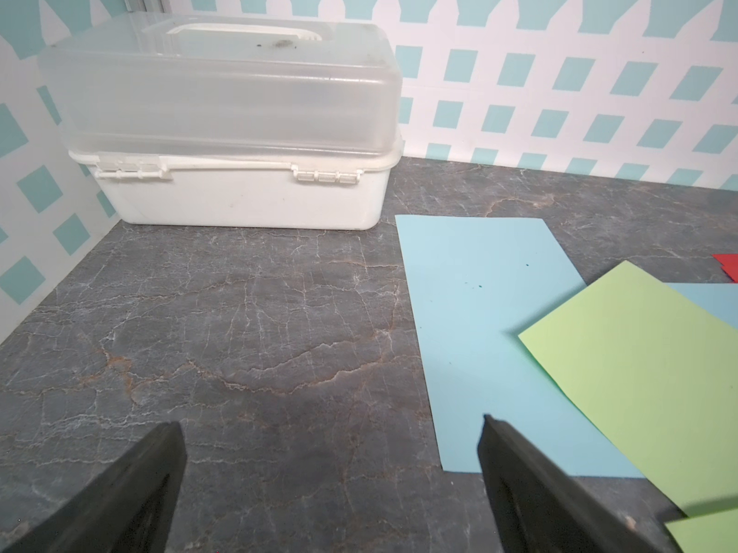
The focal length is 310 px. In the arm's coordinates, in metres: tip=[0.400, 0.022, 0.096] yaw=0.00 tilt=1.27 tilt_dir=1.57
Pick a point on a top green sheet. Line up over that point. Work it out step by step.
Top green sheet: at (658, 371)
Where the gripper would land: (325, 505)
Gap right in the picture ~ 0.218 m
Gap up in the picture ~ 0.067 m
Picture right, in the arm's axes = (cos(yaw), sin(yaw)) = (cos(0.00), sin(0.00)) = (1.000, 0.000)
Picture up, in the arm's axes = (-sin(yaw), cos(yaw)) = (0.000, 1.000)
Move = gap right * picture right + gap up * picture up = 0.218 * (1.000, 0.000) + 0.067 * (0.000, 1.000) = (0.218, 0.067) m
New position = tip + move = (0.400, 0.022) + (0.218, 0.067) = (0.618, 0.089) m
Distance to move = sqrt(0.218**2 + 0.067**2) = 0.228 m
Lined up before moving (within 0.02 m)? 0.228 >= 0.02, so no
